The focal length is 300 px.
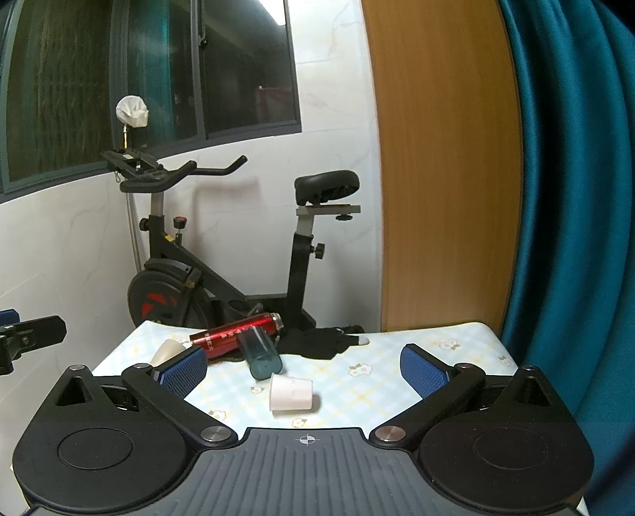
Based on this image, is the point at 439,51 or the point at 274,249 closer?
the point at 439,51

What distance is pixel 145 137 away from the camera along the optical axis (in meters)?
1.26

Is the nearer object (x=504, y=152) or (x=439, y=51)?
(x=439, y=51)

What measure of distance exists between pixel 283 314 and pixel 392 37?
2.967ft

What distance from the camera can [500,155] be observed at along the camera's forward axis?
464 mm

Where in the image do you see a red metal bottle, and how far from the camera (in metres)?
[234,334], 0.578 metres

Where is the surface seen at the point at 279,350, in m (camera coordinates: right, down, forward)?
(-0.061, 0.155, 0.604)

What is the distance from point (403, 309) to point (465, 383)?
1.919 ft

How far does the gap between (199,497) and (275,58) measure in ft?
4.67

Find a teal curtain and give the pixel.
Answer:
(575, 197)

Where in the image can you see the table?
(436,349)

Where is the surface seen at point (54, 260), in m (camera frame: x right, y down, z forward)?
(-0.978, -0.058, 0.821)

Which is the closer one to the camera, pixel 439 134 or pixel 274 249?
pixel 439 134

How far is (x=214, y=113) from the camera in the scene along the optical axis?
118.2 centimetres

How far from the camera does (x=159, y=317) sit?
3.801 ft

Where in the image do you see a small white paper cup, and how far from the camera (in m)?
(291, 393), 0.426 m

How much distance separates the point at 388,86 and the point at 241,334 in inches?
22.12

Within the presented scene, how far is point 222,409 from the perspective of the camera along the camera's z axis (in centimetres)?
45.6

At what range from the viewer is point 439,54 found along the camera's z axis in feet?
1.33

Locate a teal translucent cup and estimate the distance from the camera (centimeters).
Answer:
(261, 355), 50.5 centimeters

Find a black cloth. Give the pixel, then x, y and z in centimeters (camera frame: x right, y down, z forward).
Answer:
(322,342), at (2.8, 13.9, 60.9)

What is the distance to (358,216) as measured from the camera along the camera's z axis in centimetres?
116.8

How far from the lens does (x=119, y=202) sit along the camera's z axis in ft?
3.90
